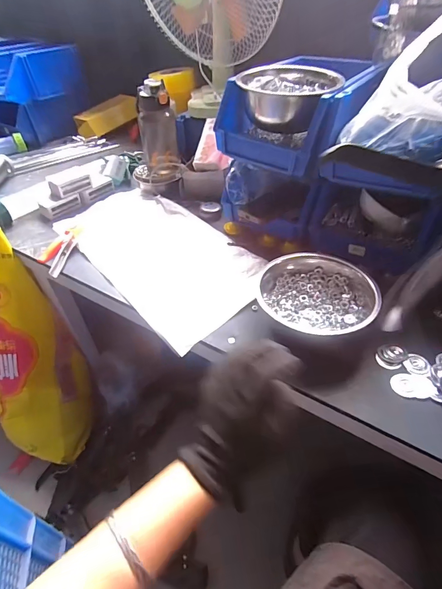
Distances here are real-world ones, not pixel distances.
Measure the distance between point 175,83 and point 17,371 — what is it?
0.98 metres

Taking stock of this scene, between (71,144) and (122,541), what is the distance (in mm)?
1375

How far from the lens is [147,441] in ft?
3.38

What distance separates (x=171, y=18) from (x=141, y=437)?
3.997 ft

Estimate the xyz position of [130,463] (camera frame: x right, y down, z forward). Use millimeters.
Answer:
(-264, 492, 978)

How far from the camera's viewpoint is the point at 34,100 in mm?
1240

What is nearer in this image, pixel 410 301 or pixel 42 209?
pixel 410 301

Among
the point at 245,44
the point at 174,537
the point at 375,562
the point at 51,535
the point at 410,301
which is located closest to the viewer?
the point at 410,301

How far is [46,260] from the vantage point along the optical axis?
732mm

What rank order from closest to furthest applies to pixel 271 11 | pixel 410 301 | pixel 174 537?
pixel 410 301, pixel 174 537, pixel 271 11

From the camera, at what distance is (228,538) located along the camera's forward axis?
0.80 metres

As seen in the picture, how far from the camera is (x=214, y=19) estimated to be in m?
0.93

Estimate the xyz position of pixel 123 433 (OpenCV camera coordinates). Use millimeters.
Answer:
(-291, 414, 1003)

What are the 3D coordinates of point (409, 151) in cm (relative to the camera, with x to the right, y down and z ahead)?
(27.4, -20.8, 48.7)

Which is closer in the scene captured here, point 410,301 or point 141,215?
point 410,301

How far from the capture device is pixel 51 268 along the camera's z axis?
0.70 m

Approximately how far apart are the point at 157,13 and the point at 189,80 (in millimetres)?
198

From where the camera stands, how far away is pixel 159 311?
608 mm

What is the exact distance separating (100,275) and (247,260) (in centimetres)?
30.7

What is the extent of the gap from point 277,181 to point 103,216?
44.4cm

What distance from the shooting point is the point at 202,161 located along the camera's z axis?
85.9 centimetres

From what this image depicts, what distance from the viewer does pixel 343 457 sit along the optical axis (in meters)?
0.55

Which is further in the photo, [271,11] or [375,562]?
[271,11]
